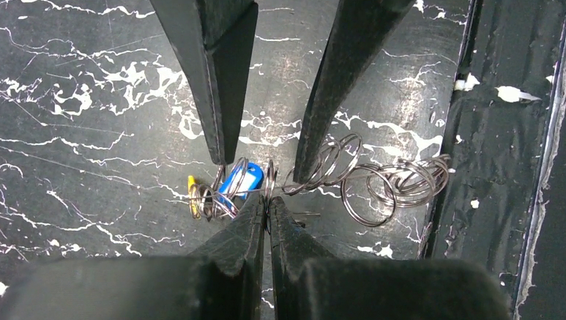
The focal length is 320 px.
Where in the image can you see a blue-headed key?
[244, 186]

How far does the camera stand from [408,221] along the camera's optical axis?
0.248 metres

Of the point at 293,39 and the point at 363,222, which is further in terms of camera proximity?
the point at 293,39

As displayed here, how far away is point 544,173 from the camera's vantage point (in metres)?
0.240

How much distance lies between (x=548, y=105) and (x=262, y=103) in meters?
0.222

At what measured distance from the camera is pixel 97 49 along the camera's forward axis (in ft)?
0.965

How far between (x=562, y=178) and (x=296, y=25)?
0.774 feet

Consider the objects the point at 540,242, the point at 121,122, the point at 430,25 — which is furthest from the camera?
the point at 121,122

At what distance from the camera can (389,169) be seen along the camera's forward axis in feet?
0.827

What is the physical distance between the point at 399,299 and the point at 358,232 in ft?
0.752

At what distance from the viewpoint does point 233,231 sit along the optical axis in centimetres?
9.5

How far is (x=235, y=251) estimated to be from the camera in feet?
0.258

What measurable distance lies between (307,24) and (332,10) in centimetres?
2.4

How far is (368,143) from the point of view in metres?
0.257

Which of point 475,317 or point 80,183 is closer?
point 475,317

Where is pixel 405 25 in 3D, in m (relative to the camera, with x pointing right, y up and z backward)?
(0.101, 0.111, -0.264)

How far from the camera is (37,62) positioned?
30.0 cm

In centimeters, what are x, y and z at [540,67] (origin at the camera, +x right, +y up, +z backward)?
(20.0, 7.2, -25.1)

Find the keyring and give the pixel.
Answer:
(366, 181)
